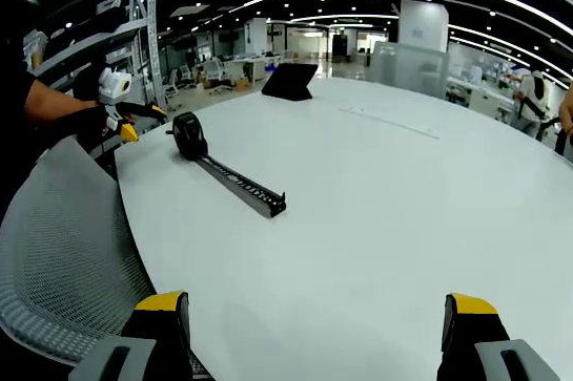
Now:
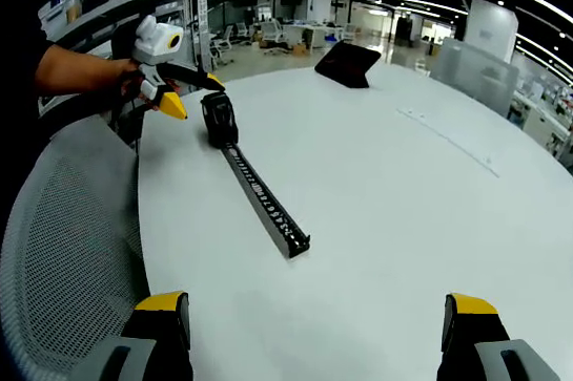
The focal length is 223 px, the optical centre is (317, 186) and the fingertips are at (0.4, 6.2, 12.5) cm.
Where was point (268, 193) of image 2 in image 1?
[243, 178]
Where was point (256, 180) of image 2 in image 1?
[230, 173]
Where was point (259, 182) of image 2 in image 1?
[233, 173]
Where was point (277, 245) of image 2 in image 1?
[259, 212]
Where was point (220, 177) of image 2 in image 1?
[198, 179]
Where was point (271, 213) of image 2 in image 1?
[249, 190]
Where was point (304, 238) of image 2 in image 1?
[280, 198]
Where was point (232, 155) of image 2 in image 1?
[206, 162]
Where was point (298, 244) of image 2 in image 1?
[276, 204]
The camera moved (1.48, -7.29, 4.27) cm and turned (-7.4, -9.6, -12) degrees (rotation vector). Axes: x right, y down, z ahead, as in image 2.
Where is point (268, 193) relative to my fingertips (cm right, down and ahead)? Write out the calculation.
In image 1: (243, 178)
Lens distortion: small
Without the rotation = (243, 178) rotated by (7.4, 9.6, 12) degrees = (288, 139)
Shift in y = 139 - 193 = -54 px
Pixels from centre = 139 - 186 = -47 px
Depth = (focal length · move down - pixels from centre · move ahead) / shift = (223 · (-7.29) - (-47) · 4.27) / (-54) = (-1625.67 - (-200.69)) / (-54) = -1424.98 / (-54) = 26.4 cm
Right of the camera = (x - centre x) · depth / focal length = (268 - 317) · 26.4 / 223 = -5.8 cm
Down from the camera = (y - centre y) · depth / focal length = (193 - 186) · 26.4 / 223 = 0.8 cm
Offset = (right, down, depth) - fingertips = (-5.8, 0.8, 26.4) - (0.4, 6.2, 12.5) = (-6.2, -5.4, 13.9) cm
If I closed now, would that point be between the fingertips? no
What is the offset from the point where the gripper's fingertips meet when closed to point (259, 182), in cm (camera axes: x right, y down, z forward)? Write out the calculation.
In image 1: (233, 173)
Lens distortion: small
Without the rotation = (233, 173) rotated by (7.4, 9.6, 12) degrees = (279, 132)
Shift in y = 132 - 182 = -50 px
Pixels from centre = 132 - 186 = -54 px
Depth = (focal length · move down - pixels from centre · move ahead) / shift = (223 · (-7.29) - (-54) · 4.27) / (-50) = (-1625.67 - (-230.58)) / (-50) = -1395.09 / (-50) = 27.9 cm
Right of the camera ≈ -7.5 cm
Down from the camera ≈ -0.6 cm
Offset = (right, down, depth) - fingertips = (-7.5, -0.6, 27.9) - (0.4, 6.2, 12.5) = (-7.9, -6.8, 15.4) cm
If I closed now, would that point be between the fingertips? no
